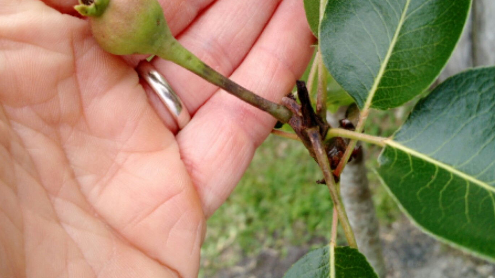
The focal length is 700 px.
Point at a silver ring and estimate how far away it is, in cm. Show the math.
Pixel: (165, 93)
Edges: (141, 62), (187, 123)
Size in pixels = √((187 − 141)² + (123 − 62)²) = 76 px
Real size ≈ 2.3 cm
Distance = focal length × real size ÷ size in pixels = 700 × 2.3 ÷ 76 = 21.2 cm
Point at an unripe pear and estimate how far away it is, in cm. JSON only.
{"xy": [148, 32], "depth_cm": 17.0}
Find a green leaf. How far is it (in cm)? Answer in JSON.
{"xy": [399, 10], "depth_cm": 16.6}
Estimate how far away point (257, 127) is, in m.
0.213
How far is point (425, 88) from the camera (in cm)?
16.2
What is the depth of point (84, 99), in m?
0.192
